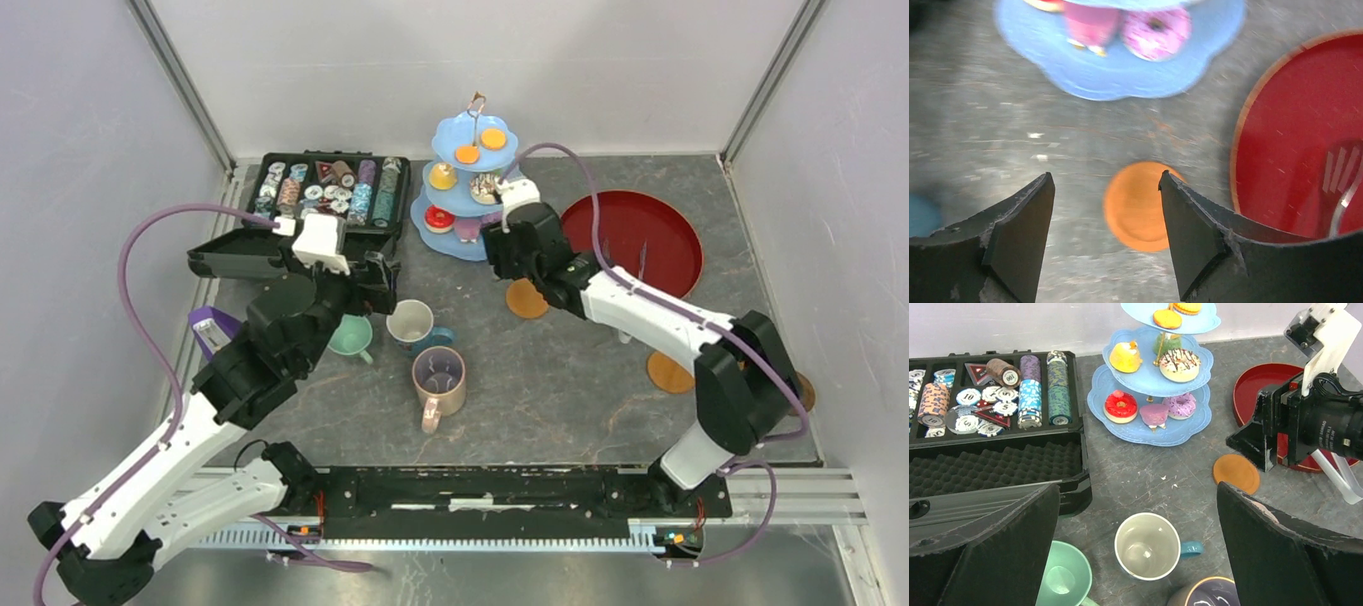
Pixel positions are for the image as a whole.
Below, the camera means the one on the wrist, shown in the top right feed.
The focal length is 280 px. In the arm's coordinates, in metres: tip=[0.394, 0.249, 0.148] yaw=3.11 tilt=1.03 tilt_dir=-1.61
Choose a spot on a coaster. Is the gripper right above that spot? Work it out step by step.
Coaster: pixel (1135, 204)
Where the gripper would land: (1105, 182)
Gap right in the picture ~ 0.030 m
Gap up in the picture ~ -0.022 m
Picture right, in the arm's axes = (cos(yaw), sin(yaw)) = (cos(3.11), sin(3.11)) = (-1.000, 0.032)
Picture up, in the arm's axes = (-sin(yaw), cos(yaw)) = (-0.032, -1.000)
Move = gap right * picture right + gap up * picture up = 0.030 * (-1.000, 0.032) + (-0.022) * (-0.032, -1.000) = (-0.029, 0.023) m
New position = tip + move = (0.394, 0.249) + (-0.029, 0.023) = (0.365, 0.272) m
Length of the move = sqrt((-0.029)**2 + 0.023**2) = 0.037 m
Lined up (within 0.02 m)? 0.037 >= 0.02, so no
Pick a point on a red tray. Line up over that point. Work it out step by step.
Red tray: pixel (1291, 120)
Where the gripper would land: (1105, 182)
Gap right in the picture ~ 0.197 m
Gap up in the picture ~ 0.066 m
Picture right, in the arm's axes = (cos(yaw), sin(yaw)) = (cos(3.11), sin(3.11)) = (-1.000, 0.032)
Picture up, in the arm's axes = (-sin(yaw), cos(yaw)) = (-0.032, -1.000)
Move = gap right * picture right + gap up * picture up = 0.197 * (-1.000, 0.032) + 0.066 * (-0.032, -1.000) = (-0.199, -0.060) m
New position = tip + move = (0.394, 0.249) + (-0.199, -0.060) = (0.195, 0.189) m
Length of the move = sqrt((-0.199)**2 + (-0.060)**2) = 0.208 m
Lined up before the move (within 0.02 m)? 0.208 >= 0.02, so no
